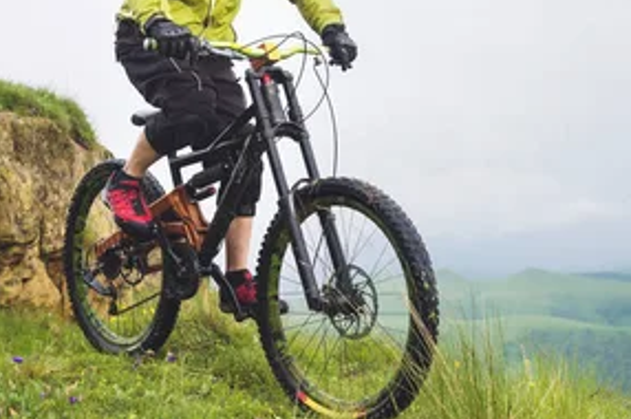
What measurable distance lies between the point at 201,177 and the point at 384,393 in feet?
6.96

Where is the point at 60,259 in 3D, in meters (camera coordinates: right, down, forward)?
(-2.80, 0.53, 8.58)

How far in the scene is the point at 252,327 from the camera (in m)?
7.32

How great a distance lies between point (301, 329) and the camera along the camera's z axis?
484 centimetres

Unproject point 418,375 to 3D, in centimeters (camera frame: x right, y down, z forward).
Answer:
(52, 84, 407)

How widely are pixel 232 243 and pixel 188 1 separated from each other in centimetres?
180

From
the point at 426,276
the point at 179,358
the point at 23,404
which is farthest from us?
the point at 179,358

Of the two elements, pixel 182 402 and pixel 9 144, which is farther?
pixel 9 144

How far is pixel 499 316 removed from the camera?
3.86m

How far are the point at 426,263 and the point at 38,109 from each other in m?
6.23

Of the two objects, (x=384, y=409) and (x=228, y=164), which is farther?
(x=228, y=164)

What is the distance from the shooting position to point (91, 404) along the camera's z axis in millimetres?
5080

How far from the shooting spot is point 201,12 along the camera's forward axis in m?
5.62

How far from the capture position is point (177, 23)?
16.5 ft

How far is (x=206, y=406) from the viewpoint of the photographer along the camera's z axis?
4968 mm

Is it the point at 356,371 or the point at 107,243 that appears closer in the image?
the point at 356,371

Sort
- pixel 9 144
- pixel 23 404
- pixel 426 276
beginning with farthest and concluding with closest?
1. pixel 9 144
2. pixel 23 404
3. pixel 426 276

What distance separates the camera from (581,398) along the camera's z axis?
5.08 m

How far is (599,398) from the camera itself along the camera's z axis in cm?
569

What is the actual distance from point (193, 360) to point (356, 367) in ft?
6.29

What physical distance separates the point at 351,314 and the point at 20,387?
2.50 metres

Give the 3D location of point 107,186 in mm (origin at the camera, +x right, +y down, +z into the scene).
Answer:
(-1705, -197, 6340)

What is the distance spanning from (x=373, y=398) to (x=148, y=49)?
264 centimetres
